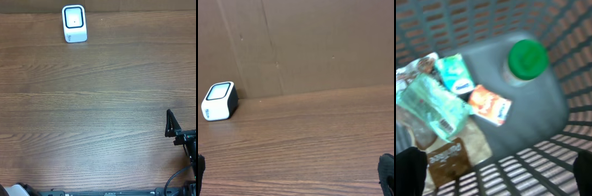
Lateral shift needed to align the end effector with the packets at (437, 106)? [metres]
For the packets at (437, 106): 0.098 metres left.
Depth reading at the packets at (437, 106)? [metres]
Maybe 0.307 metres.
